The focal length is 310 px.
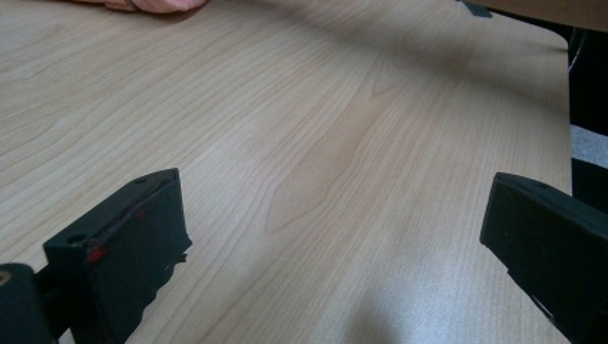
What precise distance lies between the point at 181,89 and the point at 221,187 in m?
0.083

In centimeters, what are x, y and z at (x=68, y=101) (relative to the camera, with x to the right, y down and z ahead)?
(-13.4, -4.1, 17.6)

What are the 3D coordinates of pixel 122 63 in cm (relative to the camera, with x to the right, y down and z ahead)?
(-12.0, -7.2, 20.5)

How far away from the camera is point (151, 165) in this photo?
15.3 cm

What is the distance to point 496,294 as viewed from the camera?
0.129 meters

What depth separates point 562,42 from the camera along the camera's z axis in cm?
31.6

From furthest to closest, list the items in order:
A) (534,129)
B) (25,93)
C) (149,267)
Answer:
1. (534,129)
2. (25,93)
3. (149,267)

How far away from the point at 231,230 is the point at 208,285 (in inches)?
0.99

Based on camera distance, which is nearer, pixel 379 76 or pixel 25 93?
pixel 25 93

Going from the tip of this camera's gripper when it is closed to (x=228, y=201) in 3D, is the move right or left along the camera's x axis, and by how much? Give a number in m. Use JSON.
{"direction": "left", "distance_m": 0.044}

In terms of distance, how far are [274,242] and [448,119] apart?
145 millimetres

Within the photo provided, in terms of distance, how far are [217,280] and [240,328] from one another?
0.020m

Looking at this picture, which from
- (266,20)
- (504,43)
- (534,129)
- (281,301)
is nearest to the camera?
(281,301)

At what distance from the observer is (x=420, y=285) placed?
12.8cm

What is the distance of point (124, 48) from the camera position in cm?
21.8

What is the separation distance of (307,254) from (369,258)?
1.04 inches

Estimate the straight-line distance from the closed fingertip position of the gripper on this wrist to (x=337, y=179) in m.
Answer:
0.047

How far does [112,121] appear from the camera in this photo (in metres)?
0.169

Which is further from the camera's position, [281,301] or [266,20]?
[266,20]

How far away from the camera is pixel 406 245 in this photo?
13.9 cm

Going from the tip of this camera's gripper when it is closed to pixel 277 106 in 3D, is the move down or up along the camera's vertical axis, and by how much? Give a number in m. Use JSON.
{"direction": "up", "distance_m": 0.048}

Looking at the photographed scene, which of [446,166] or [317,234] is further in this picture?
[446,166]

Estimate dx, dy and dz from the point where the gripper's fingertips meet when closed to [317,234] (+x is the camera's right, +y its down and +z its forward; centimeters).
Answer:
(-0.4, 2.0, 2.4)

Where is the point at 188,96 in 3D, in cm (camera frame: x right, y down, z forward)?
(-7.1, -4.6, 19.0)

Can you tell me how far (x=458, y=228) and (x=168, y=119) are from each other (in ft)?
0.534

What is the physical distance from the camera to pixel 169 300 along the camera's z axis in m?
0.113

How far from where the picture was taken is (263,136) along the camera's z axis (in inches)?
6.87
